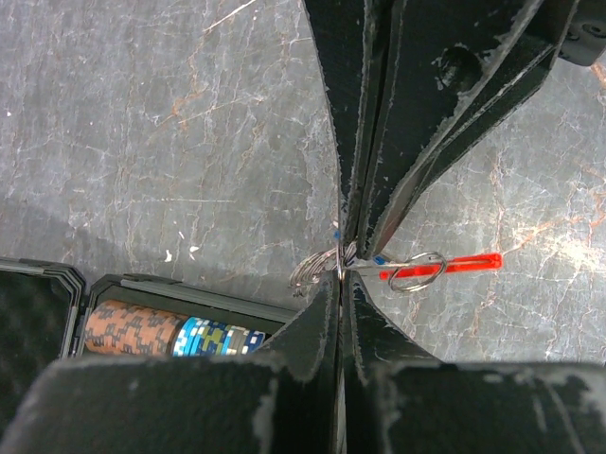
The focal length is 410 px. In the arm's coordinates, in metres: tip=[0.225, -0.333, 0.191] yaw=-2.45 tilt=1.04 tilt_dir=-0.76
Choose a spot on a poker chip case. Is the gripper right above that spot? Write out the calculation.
Poker chip case: pixel (18, 305)
Spot straight below the gripper: (387, 283)
Error right in the image ≈ -0.271 m
Error up in the image ≈ -0.016 m
Image right, in the arm's axes = (cos(yaw), sin(yaw)) = (cos(-2.45), sin(-2.45)) = (-0.770, -0.638)
Image up, in the arm's axes = (-sin(yaw), cos(yaw)) = (0.638, -0.770)
Move = error right · image right + error up · image up = -0.271 · (-0.770, -0.638) + (-0.016) · (0.638, -0.770) = (0.198, 0.185) m
Goal = tip + move = (0.225, -0.333) + (0.198, 0.185) = (0.423, -0.148) m
Length of the move = √(0.198² + 0.185²) = 0.271 m
Lined up (within 0.02 m)? 0.271 ≥ 0.02, so no
